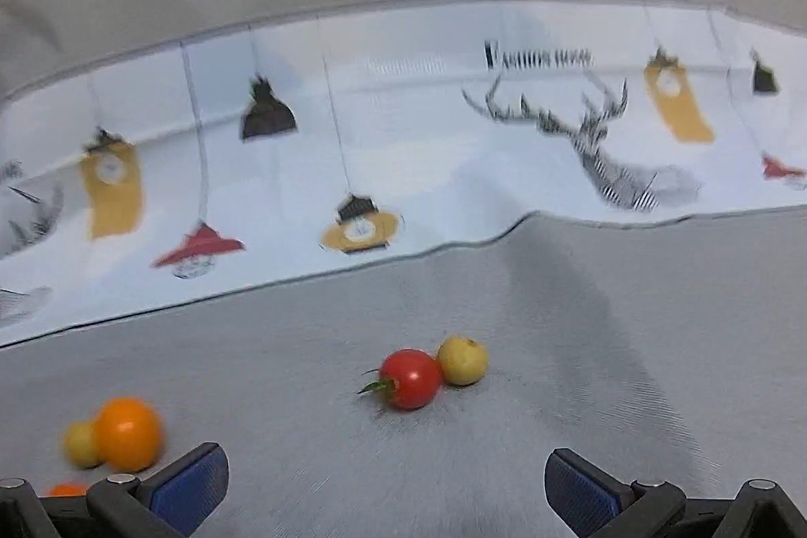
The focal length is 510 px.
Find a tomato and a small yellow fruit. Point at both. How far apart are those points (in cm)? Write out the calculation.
Tomato: at (409, 374), depth ≈ 24.2 cm
Small yellow fruit: at (465, 359), depth ≈ 24.9 cm
Gap across the image ≈ 2.9 cm
Depth gap = 24.9 - 24.2 = 0.7 cm
Straight-line distance = sqrt(gap across the image^2 + depth gap^2) = sqrt(2.9^2 + 0.7^2) = 3.0 cm
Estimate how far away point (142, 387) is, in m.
0.278
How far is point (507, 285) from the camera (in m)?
0.305
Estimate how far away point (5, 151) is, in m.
0.374
